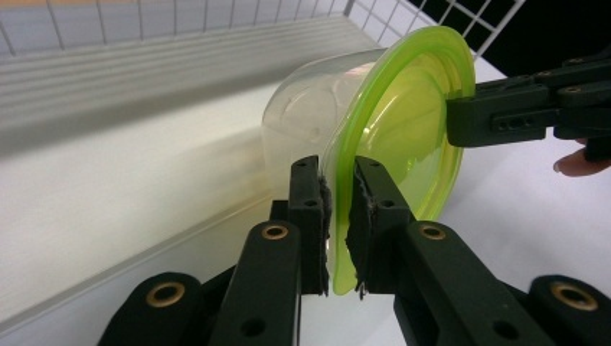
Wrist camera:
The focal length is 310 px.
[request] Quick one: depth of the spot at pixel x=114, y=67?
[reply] 210 millimeters
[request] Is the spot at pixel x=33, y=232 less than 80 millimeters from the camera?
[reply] no
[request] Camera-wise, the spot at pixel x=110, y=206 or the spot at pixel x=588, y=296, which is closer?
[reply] the spot at pixel x=588, y=296
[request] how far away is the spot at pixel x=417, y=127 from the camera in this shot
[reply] 145 millimeters
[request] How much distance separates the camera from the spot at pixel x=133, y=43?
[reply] 229 millimeters
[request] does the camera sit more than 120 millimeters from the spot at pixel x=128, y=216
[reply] yes
